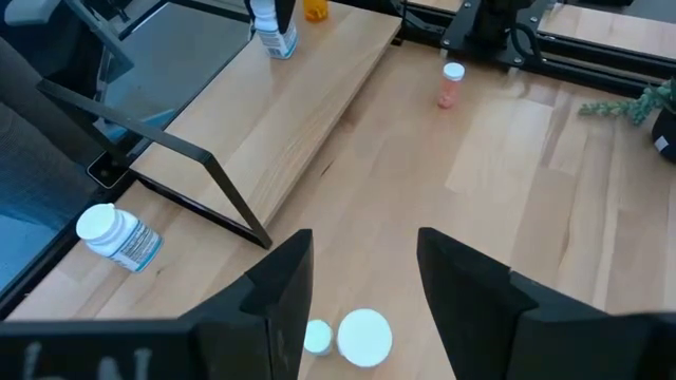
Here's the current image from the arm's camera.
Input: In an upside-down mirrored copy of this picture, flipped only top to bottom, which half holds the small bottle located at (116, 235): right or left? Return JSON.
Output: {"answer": "left"}
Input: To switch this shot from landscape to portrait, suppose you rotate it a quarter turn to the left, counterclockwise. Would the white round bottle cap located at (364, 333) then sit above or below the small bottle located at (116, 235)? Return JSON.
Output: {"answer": "above"}
